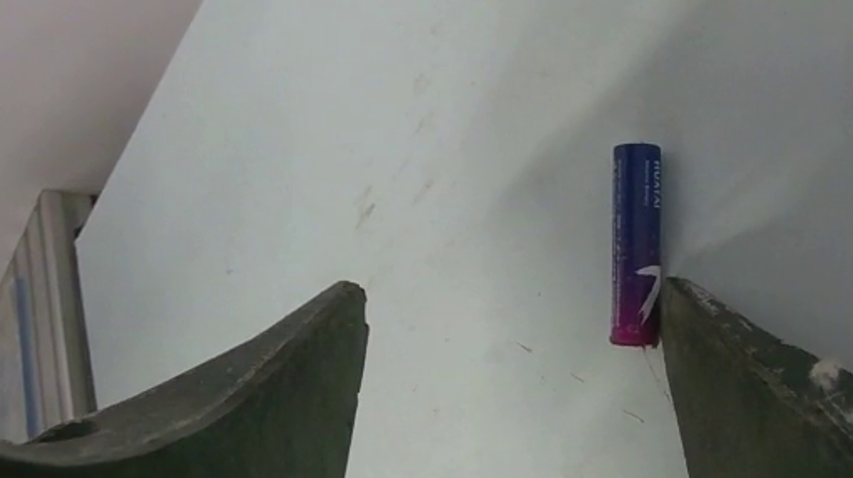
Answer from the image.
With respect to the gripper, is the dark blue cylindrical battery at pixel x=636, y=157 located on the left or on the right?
right
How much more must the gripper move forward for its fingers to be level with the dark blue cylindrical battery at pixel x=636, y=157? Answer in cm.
2.4
